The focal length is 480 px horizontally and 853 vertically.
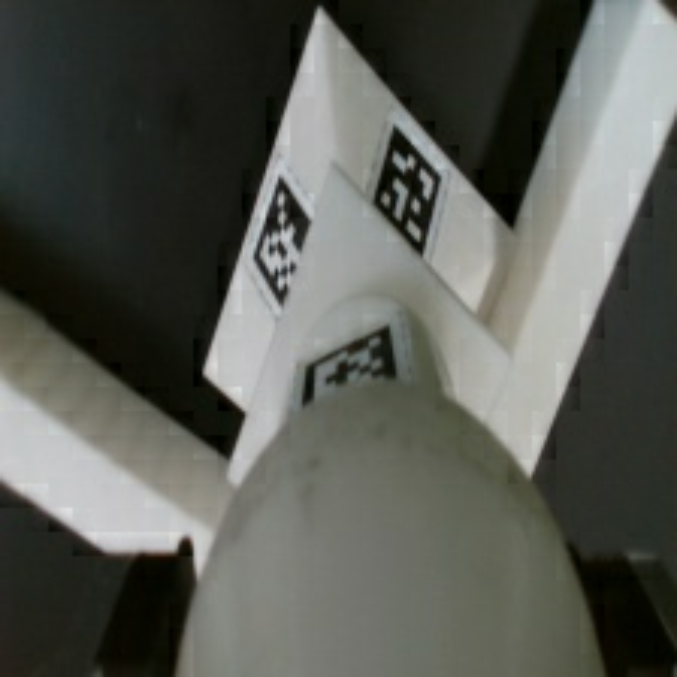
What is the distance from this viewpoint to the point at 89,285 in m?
0.18

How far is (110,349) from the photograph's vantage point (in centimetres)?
18.7

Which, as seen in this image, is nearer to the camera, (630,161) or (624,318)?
(630,161)

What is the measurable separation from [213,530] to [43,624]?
0.10 metres

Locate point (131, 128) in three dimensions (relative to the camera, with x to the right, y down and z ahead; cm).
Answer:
(-7.6, -4.1, 17.2)

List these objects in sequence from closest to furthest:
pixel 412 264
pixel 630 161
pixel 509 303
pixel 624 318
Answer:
pixel 412 264 < pixel 630 161 < pixel 509 303 < pixel 624 318

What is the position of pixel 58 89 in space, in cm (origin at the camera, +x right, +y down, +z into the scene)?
(-10.0, -4.8, 16.9)

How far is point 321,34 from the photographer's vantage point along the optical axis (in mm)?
156

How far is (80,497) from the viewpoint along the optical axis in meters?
0.16

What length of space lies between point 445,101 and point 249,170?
7.3cm

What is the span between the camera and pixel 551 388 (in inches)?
6.30

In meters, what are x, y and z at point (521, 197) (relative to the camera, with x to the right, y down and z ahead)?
(0.067, -0.028, 0.179)

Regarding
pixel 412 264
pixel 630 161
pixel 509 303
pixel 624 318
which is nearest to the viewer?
pixel 412 264

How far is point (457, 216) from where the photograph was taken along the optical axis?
0.16 m

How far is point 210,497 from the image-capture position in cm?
18.0

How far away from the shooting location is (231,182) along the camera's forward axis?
0.578 feet

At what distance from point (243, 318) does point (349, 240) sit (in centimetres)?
6.7

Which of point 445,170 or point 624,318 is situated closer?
point 445,170

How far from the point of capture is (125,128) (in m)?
0.17

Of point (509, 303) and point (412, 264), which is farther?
point (509, 303)

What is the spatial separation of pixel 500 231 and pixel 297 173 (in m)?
0.07

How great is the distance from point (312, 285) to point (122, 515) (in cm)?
9.3

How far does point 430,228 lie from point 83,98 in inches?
4.92
